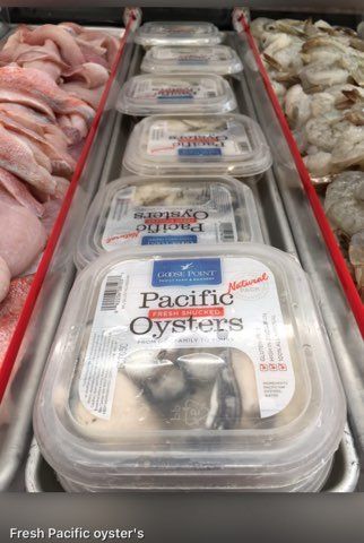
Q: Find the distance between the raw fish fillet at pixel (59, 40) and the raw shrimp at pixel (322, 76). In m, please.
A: Just about 0.44 m.
